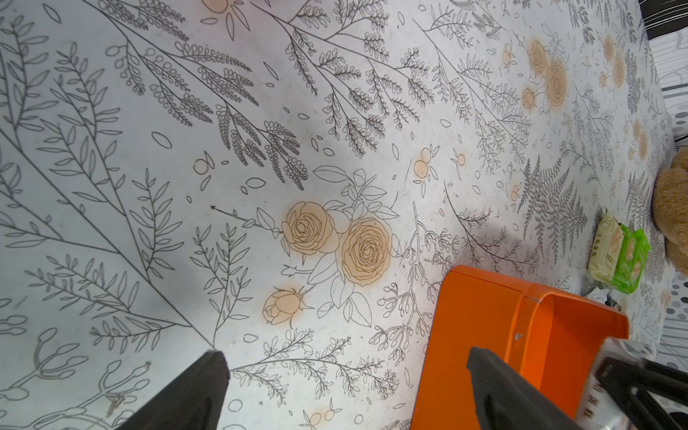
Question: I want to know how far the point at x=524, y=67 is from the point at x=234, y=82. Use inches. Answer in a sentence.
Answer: The 3D distance between the point at x=524, y=67 and the point at x=234, y=82 comes to 9.8 inches.

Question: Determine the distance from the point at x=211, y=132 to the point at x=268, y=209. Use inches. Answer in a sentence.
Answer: The distance separating the point at x=211, y=132 and the point at x=268, y=209 is roughly 1.6 inches.

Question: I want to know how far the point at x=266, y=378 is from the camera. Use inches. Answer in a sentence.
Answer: Measured from the camera, the point at x=266, y=378 is 5.3 inches away.

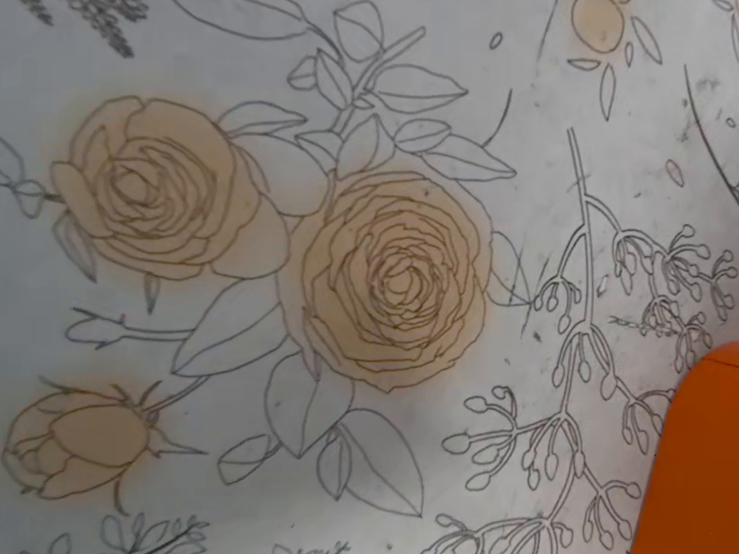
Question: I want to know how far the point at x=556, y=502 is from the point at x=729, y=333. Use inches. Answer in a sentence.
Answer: The 3D distance between the point at x=556, y=502 and the point at x=729, y=333 comes to 2.3 inches.

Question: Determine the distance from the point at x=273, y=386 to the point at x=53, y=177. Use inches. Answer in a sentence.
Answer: The distance separating the point at x=273, y=386 and the point at x=53, y=177 is roughly 1.8 inches.

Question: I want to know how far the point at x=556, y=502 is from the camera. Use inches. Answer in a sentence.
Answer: Measured from the camera, the point at x=556, y=502 is 5.0 inches away.

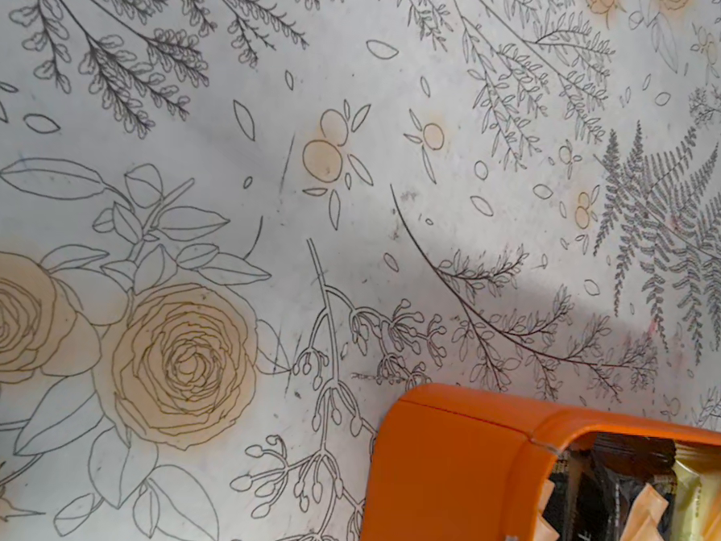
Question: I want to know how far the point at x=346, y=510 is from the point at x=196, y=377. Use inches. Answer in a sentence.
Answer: The 3D distance between the point at x=346, y=510 and the point at x=196, y=377 comes to 2.4 inches.

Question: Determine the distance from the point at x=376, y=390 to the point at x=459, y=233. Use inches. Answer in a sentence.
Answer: The distance separating the point at x=376, y=390 and the point at x=459, y=233 is roughly 2.3 inches.

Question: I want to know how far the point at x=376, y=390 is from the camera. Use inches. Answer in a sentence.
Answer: Measured from the camera, the point at x=376, y=390 is 6.5 inches away.

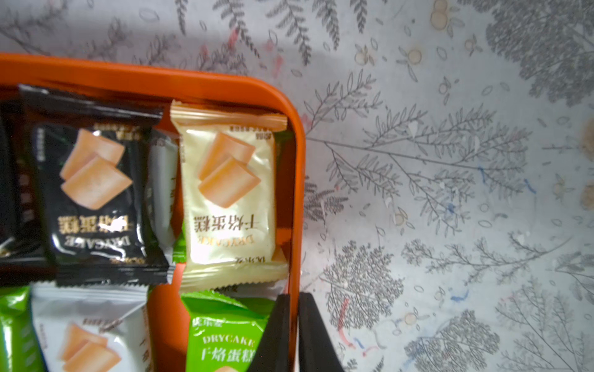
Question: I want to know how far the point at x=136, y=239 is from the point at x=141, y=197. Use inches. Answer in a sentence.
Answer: The 3D distance between the point at x=136, y=239 and the point at x=141, y=197 comes to 0.8 inches.

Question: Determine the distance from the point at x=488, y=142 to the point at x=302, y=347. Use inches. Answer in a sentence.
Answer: The distance separating the point at x=488, y=142 and the point at x=302, y=347 is roughly 6.5 inches.

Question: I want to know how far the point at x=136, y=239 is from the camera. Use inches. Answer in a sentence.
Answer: Measured from the camera, the point at x=136, y=239 is 3.9 inches away.

